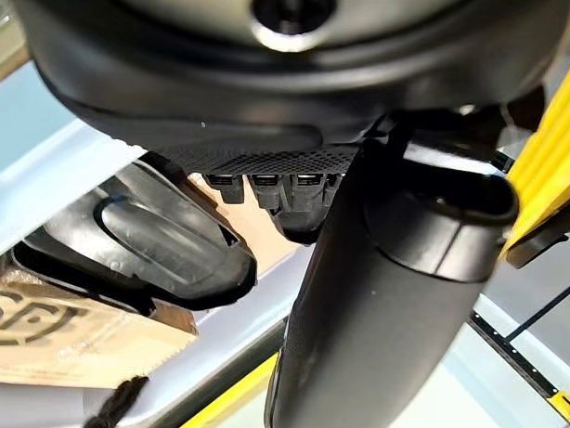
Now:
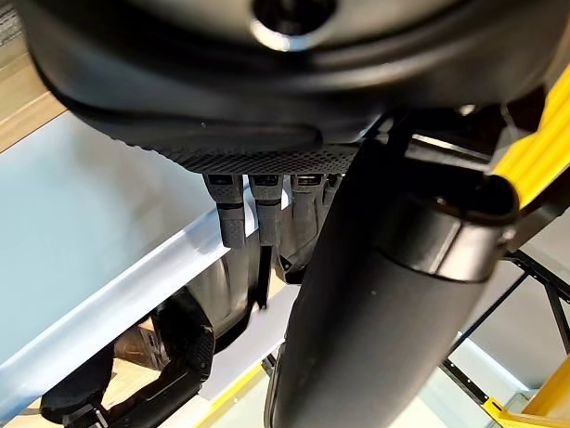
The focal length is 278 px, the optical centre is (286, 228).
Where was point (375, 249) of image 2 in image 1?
on the gripper
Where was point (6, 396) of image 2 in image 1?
out of view
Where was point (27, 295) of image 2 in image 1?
out of view
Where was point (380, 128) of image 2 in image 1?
on the gripper
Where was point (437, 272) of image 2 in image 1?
on the gripper
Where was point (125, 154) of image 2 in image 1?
hidden
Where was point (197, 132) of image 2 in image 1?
on the gripper
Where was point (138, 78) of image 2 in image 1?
on the gripper
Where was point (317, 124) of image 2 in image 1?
on the gripper
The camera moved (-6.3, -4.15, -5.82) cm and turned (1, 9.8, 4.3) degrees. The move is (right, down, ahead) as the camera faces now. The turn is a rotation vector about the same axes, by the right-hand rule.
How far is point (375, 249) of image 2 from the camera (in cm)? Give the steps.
In image 1: it moves with the camera, so can't triangulate
Depth by eye ≈ 6.0 cm
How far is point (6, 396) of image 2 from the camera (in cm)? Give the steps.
In image 1: out of view, so can't triangulate
Depth by eye ≈ 15.5 cm
